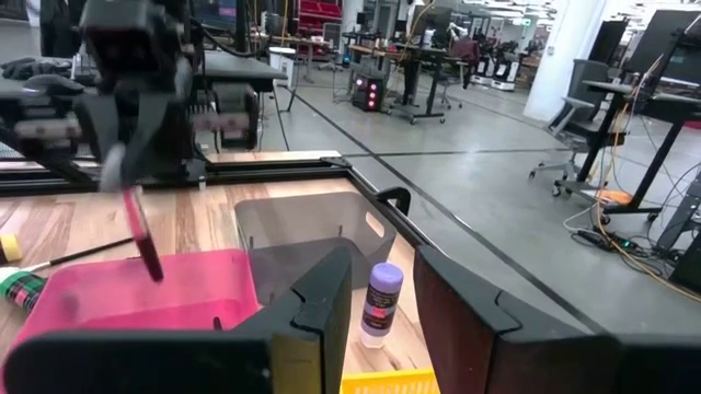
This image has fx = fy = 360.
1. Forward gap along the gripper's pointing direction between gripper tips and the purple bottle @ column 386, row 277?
21.1 centimeters
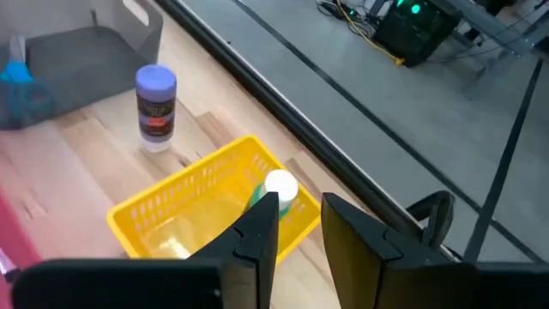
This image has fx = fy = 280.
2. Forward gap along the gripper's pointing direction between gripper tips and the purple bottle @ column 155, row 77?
15.1 centimeters
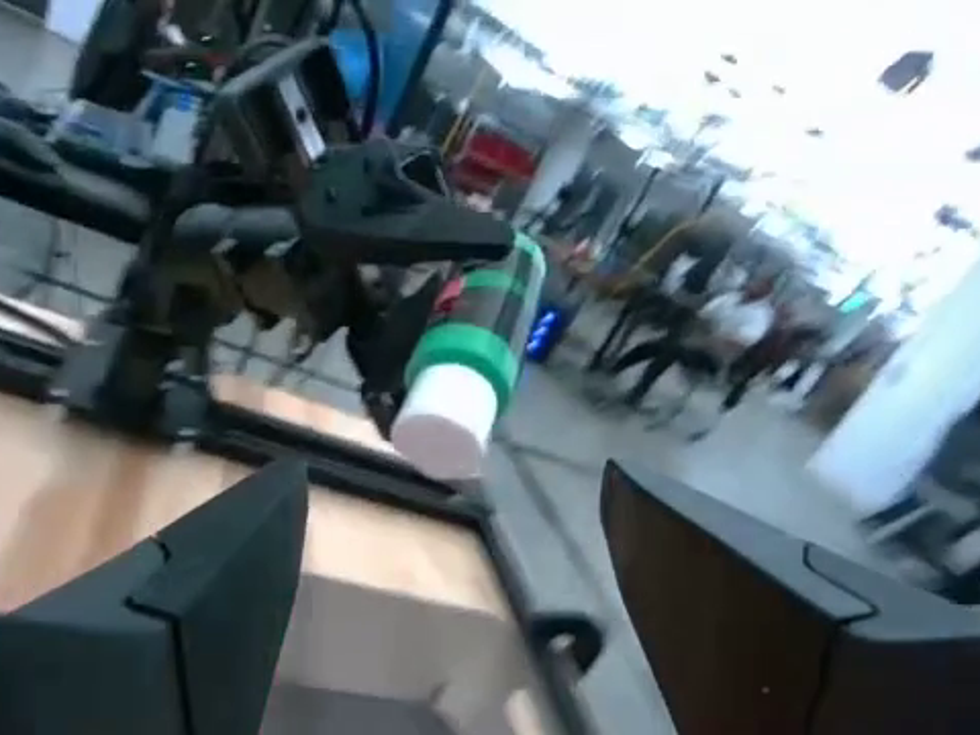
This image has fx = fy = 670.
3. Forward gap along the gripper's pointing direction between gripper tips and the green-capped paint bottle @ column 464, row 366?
8.8 centimeters
